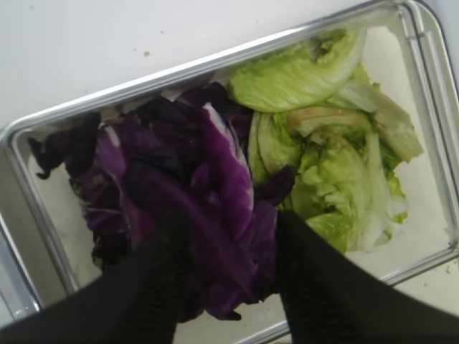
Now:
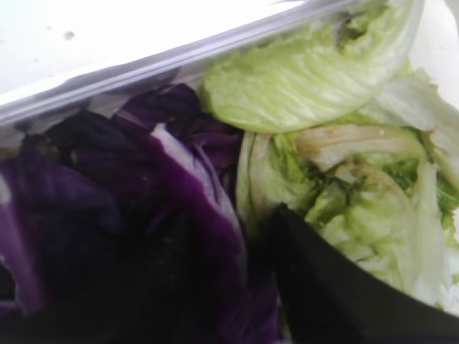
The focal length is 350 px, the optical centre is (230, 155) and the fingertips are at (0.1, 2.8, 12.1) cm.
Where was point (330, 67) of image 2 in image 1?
[307, 72]
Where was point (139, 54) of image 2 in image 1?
[190, 64]
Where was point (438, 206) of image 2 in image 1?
[381, 162]
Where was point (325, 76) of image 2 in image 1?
[304, 77]
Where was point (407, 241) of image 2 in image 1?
[358, 183]
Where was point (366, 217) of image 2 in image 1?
[331, 166]
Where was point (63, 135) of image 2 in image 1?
[146, 112]
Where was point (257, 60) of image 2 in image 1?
[262, 67]
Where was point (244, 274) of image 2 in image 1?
[252, 203]
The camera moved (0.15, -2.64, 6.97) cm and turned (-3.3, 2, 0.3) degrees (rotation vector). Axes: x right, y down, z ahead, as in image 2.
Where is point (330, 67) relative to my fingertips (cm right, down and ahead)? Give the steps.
Match in image 1: (307, 72)
Lens distortion: small
Without the rotation = (307, 72) rotated by (3.3, -2, -0.3) degrees = (295, 51)
Parallax in x = 295 - 330 = -35 px
Pixels from centre = 295 - 230 = 65 px
Depth = (focal length * move right - pixels from centre * move ahead) / parallax = (350 * 0.15 - 65 * 6.97) / (-35) = (52.5 - 453.05) / (-35) = -400.55 / (-35) = 11.4 cm
Right of the camera = (x - centre x) * depth / focal length = (330 - 230) * 11.4 / 350 = 3.3 cm
Down from the camera = (y - centre y) * depth / focal length = (67 - 155) * 11.4 / 350 = -2.9 cm
Offset = (right, down, depth) - fingertips = (3.3, -2.9, 11.4) - (0.1, 2.8, 12.1) = (3.2, -5.7, -0.7) cm
Is that point where the fingertips would close? no
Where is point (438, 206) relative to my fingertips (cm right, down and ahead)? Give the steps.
Match in image 1: (381, 162)
Lens distortion: small
Without the rotation = (381, 162) rotated by (3.3, -2, -0.3) degrees = (367, 141)
Parallax in x = 367 - 438 = -71 px
Pixels from centre = 367 - 230 = 137 px
Depth = (focal length * move right - pixels from centre * move ahead) / parallax = (350 * 0.15 - 137 * 6.97) / (-71) = (52.5 - 954.89) / (-71) = -902.39 / (-71) = 12.7 cm
Right of the camera = (x - centre x) * depth / focal length = (438 - 230) * 12.7 / 350 = 7.5 cm
Down from the camera = (y - centre y) * depth / focal length = (206 - 155) * 12.7 / 350 = 1.9 cm
Offset = (right, down, depth) - fingertips = (7.5, 1.9, 12.7) - (0.1, 2.8, 12.1) = (7.4, -0.9, 0.6) cm
Is that point where the fingertips would close? no
